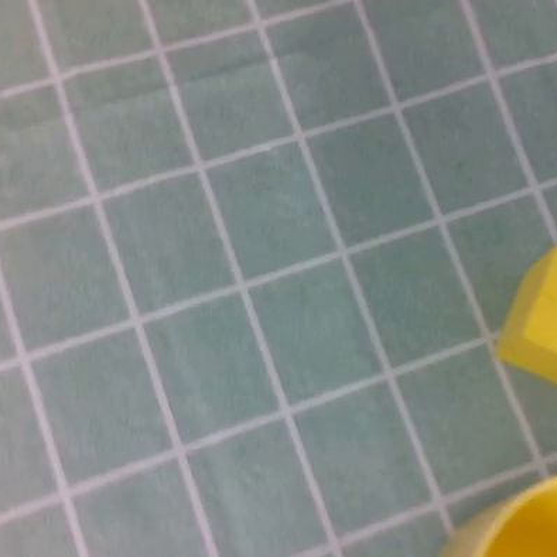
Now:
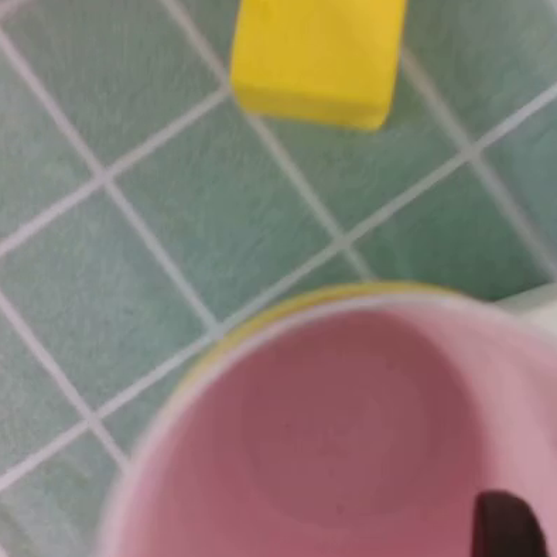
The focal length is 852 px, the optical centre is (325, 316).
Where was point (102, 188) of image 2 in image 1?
[386, 381]
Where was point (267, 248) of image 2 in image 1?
[488, 452]
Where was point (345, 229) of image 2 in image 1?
[543, 454]
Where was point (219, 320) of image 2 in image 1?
[443, 494]
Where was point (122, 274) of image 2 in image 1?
[385, 443]
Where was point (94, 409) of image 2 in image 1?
[340, 534]
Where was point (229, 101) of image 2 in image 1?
[485, 346]
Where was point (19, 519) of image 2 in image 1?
out of view
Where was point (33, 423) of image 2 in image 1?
[295, 533]
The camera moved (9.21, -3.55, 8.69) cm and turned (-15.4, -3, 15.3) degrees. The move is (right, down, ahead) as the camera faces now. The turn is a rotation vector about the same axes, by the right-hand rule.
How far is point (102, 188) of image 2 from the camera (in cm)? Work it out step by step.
Same point in image 1: (386, 381)
Lens distortion: small
Corrected for the turn = (386, 381) rotated by (15.4, 3, -15.3) degrees = (417, 127)
Shift in x = 417 - 102 = 315 px
Pixels from centre = 417 - 325 = 92 px
Depth = (focal length * move right - pixels from centre * move ahead) / shift = (852 * 9.21 - 92 * 8.69) / 315 = (7846.92 - 799.48) / 315 = 7047.44 / 315 = 22.4 cm
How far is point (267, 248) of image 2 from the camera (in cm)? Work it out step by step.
Same point in image 1: (488, 452)
Lens distortion: small
Corrected for the turn = (488, 452) rotated by (15.4, 3, -15.3) degrees = (534, 170)
Shift in x = 534 - 267 = 267 px
Pixels from centre = 534 - 325 = 209 px
Depth = (focal length * move right - pixels from centre * move ahead) / shift = (852 * 9.21 - 209 * 8.69) / 267 = (7846.92 - 1816.21) / 267 = 6030.71 / 267 = 22.6 cm
